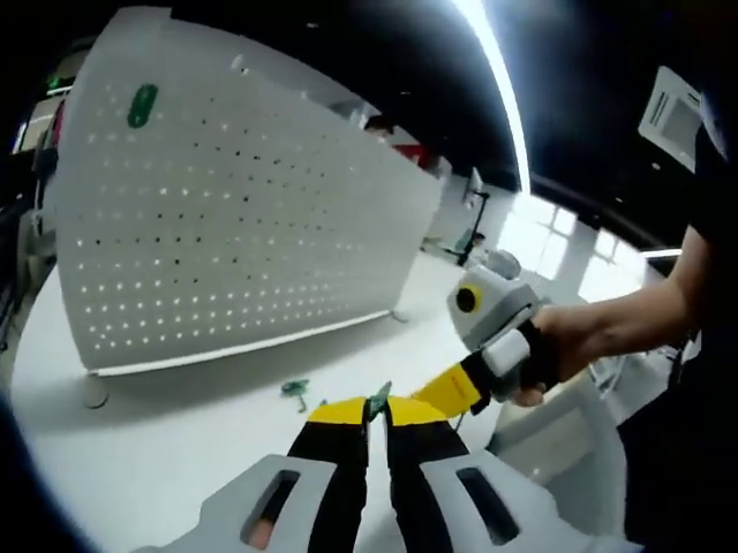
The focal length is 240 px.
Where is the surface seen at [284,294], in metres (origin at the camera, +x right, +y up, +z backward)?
(-0.137, -0.019, -0.364)

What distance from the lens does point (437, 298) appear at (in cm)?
93.6

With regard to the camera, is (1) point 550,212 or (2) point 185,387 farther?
(1) point 550,212

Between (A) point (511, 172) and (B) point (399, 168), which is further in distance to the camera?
(A) point (511, 172)

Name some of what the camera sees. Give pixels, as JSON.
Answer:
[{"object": "green hook", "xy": [382, 395]}, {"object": "white table", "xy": [150, 449]}]

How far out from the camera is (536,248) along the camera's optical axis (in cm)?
423.0

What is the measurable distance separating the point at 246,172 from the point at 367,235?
0.261 metres

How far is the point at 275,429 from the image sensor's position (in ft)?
0.779

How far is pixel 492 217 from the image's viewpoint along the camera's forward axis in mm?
4695

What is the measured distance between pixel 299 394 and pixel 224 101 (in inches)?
14.74

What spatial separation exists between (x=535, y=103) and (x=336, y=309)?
3.226m

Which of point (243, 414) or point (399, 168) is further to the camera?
point (399, 168)

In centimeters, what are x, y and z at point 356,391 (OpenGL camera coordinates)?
(-2.4, -16.7, -35.1)

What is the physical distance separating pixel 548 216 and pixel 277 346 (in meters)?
5.498

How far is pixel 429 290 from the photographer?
1007 mm

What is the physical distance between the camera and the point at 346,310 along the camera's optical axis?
0.512 metres

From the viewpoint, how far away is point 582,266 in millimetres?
3672

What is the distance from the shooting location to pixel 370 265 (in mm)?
509
